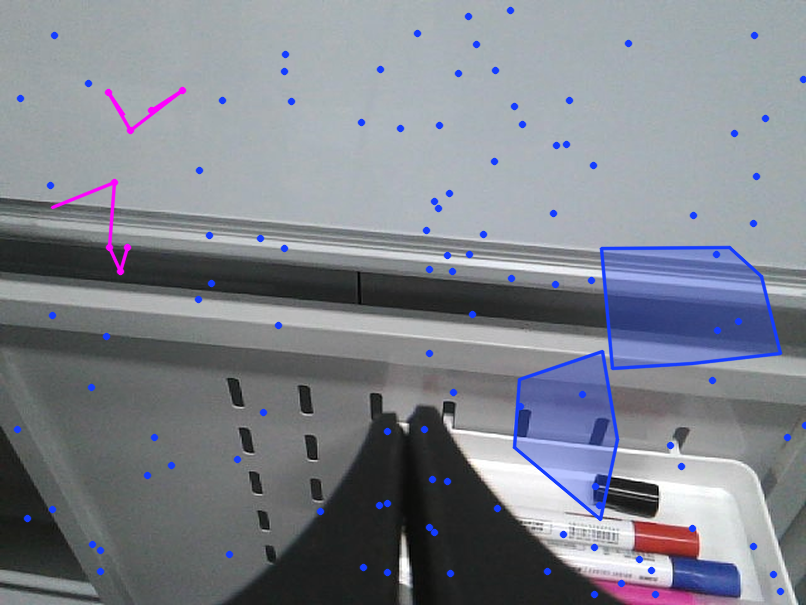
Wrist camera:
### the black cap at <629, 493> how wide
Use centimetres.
1.7

